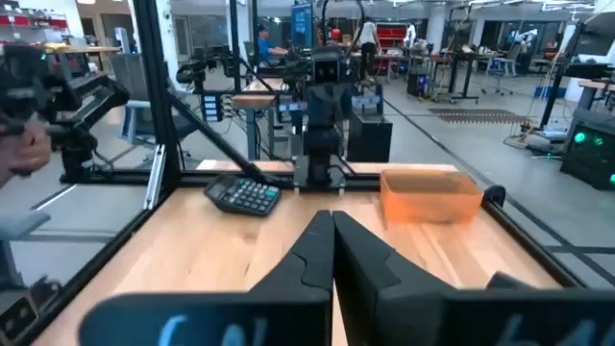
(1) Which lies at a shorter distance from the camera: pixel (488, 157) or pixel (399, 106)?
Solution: Pixel (488, 157)
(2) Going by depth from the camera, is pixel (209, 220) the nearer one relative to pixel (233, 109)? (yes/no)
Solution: Yes
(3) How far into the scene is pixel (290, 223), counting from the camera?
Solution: 0.62 metres
